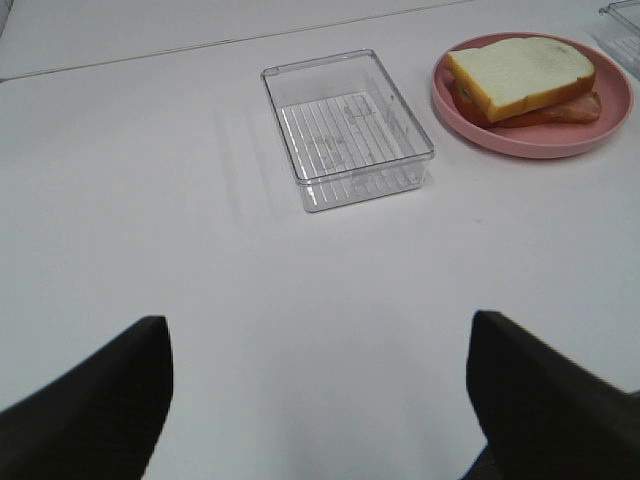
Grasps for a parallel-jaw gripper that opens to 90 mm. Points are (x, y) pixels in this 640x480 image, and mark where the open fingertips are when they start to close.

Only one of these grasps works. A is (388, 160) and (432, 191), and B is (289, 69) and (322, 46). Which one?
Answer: A

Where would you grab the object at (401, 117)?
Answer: [[269, 145], [293, 140]]

